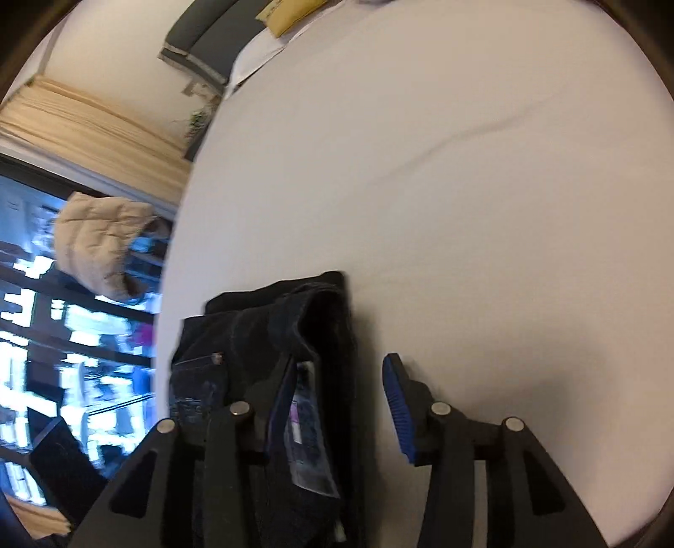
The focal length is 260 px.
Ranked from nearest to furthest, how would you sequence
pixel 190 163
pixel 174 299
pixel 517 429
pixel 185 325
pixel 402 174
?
pixel 517 429 → pixel 402 174 → pixel 185 325 → pixel 174 299 → pixel 190 163

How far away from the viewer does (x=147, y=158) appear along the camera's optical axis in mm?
1256

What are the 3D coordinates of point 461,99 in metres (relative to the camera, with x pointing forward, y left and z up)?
(0.158, -0.110, 0.166)

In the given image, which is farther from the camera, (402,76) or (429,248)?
(402,76)

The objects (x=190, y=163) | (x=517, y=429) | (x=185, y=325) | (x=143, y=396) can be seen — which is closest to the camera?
(x=517, y=429)

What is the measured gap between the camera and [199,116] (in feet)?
4.34

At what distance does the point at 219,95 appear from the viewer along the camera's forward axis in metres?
1.27

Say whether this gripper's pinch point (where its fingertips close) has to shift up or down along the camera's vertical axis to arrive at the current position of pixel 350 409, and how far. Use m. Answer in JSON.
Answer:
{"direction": "down", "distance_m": 0.030}

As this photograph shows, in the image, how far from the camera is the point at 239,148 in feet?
1.47

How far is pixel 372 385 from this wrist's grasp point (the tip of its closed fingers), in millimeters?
39

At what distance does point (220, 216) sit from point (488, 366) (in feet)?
1.38

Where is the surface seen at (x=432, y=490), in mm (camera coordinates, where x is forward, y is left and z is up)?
(48, -25, -51)

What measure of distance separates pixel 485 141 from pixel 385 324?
0.15 m

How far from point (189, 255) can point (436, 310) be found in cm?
47.1

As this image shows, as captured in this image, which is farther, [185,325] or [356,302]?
[185,325]

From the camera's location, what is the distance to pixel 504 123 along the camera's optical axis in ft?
0.43

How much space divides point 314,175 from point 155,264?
1.54m

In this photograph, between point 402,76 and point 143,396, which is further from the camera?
point 143,396

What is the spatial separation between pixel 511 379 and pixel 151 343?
2.82 metres

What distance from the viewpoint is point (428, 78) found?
0.615 ft

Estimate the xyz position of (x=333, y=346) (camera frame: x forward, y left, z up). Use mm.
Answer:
(144, 1, -32)

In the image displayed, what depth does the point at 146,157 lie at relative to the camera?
1247 mm

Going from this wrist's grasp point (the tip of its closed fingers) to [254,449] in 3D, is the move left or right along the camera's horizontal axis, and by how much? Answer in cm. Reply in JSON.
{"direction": "left", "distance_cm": 2.5}

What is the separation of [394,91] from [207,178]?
1.624ft

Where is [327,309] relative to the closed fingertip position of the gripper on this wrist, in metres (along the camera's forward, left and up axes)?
(0.020, 0.006, 0.026)

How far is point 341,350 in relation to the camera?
0.470ft

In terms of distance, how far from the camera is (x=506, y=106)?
0.429ft
